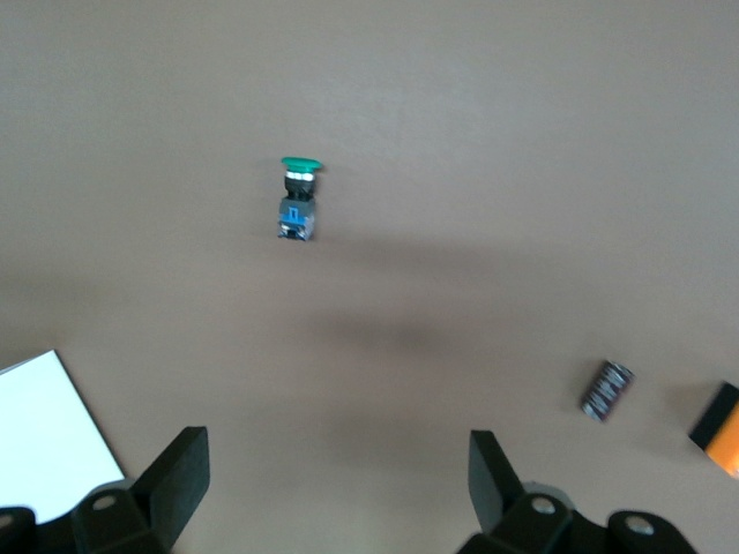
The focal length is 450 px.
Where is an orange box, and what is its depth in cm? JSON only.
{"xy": [721, 432], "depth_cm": 46.9}
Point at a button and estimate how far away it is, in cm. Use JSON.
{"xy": [297, 197], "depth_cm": 44.3}
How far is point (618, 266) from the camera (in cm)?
46.3
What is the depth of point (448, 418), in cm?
51.5
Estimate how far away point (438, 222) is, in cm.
46.4
